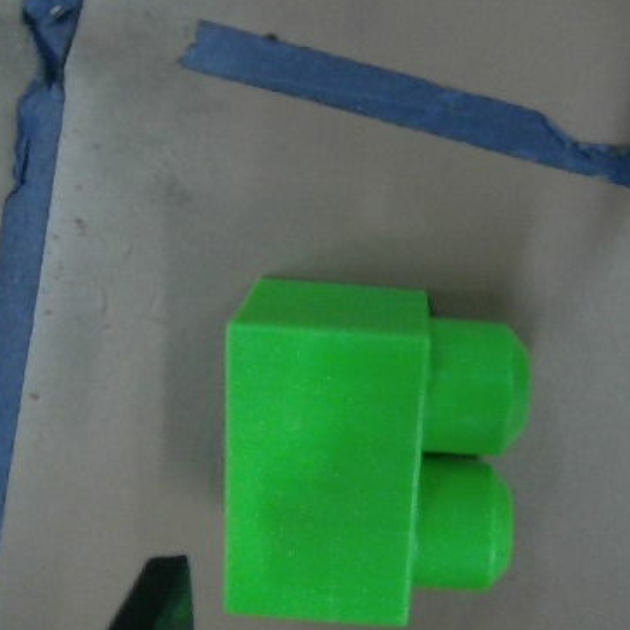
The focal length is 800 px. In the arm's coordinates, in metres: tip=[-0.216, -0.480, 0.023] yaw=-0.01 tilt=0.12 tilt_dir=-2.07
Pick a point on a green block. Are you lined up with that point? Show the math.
Green block: pixel (352, 385)
Going straight down, the gripper lands at: (431, 564)
Error right in the picture ≈ -0.014 m
Error up in the picture ≈ 0.040 m
Picture right, in the arm's axes = (cos(yaw), sin(yaw)) = (cos(-0.01), sin(-0.01)) = (1.000, -0.010)
Picture up, in the arm's axes = (-sin(yaw), cos(yaw)) = (0.010, 1.000)
Move = error right * picture right + error up * picture up = -0.014 * (1.000, -0.010) + 0.040 * (0.010, 1.000) = (-0.014, 0.040) m
Goal = tip + move = (-0.216, -0.480) + (-0.014, 0.040) = (-0.230, -0.440) m
Length of the move = sqrt((-0.014)^2 + 0.040^2) = 0.042 m
Lined up (within 0.02 m)? 0.042 >= 0.02, so no
